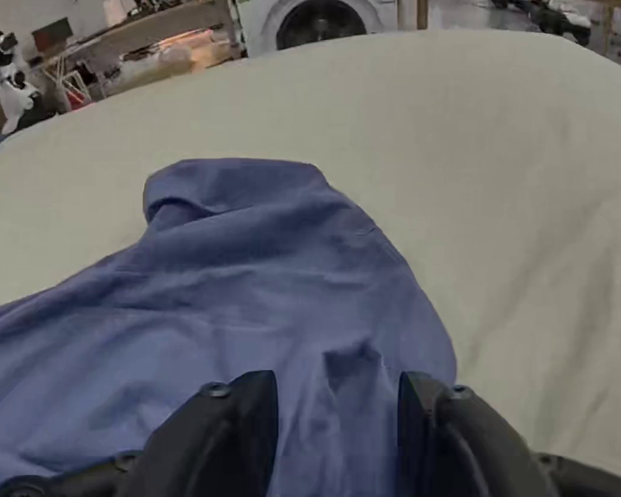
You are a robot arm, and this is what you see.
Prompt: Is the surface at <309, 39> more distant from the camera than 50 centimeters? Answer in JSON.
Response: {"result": true}

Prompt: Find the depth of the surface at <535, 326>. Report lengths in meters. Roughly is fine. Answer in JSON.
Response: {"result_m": 0.16}

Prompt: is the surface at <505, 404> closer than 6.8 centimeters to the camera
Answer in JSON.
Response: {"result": false}

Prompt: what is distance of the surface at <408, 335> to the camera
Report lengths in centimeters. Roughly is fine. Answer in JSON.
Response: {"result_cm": 17}

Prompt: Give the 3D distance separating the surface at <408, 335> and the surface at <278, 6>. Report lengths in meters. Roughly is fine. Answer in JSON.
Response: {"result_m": 1.28}

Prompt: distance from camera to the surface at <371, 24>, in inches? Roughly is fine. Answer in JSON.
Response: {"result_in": 42}

